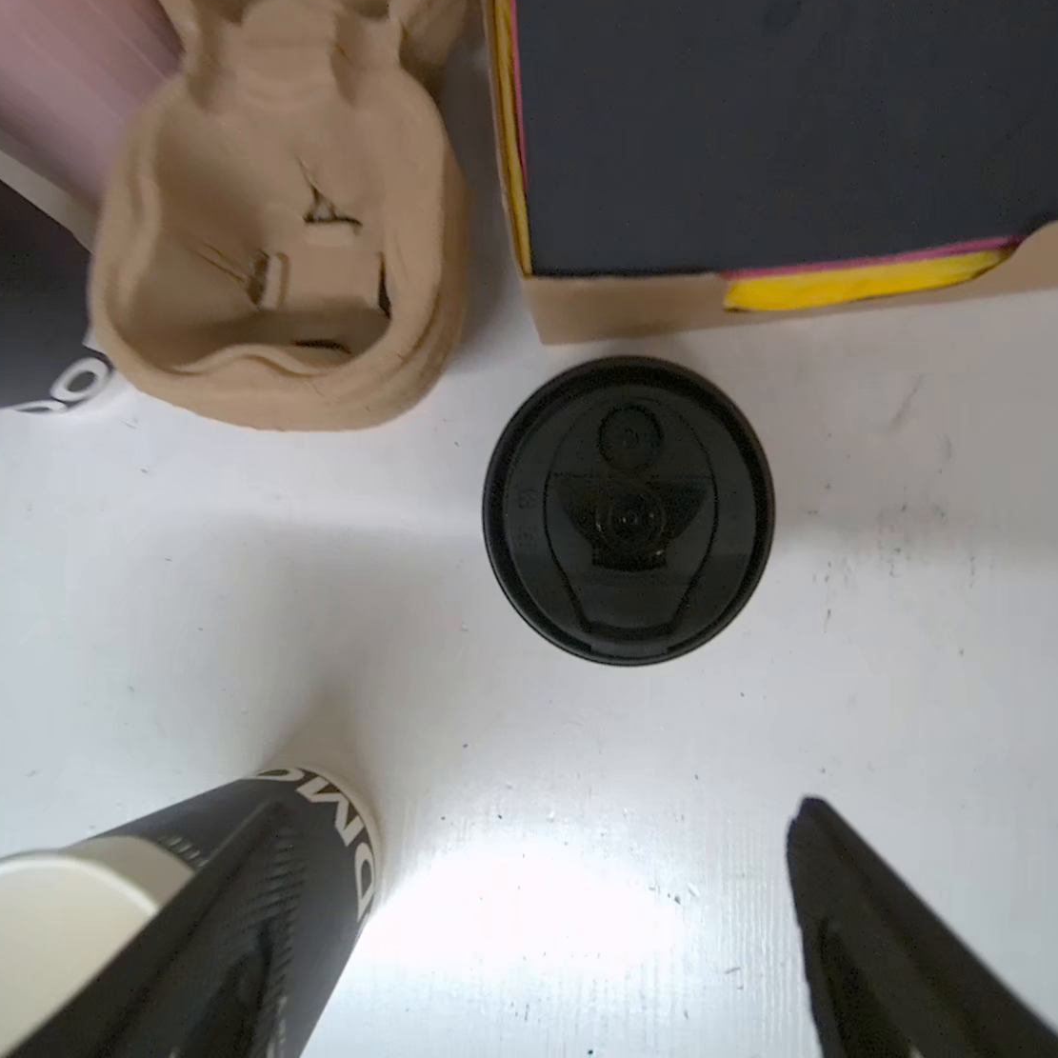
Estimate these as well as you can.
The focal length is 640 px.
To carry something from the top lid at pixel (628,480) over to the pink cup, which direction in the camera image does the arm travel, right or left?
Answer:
Left.
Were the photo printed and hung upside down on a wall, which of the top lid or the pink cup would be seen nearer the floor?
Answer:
The pink cup.
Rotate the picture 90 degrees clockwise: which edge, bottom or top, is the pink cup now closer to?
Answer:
Top.
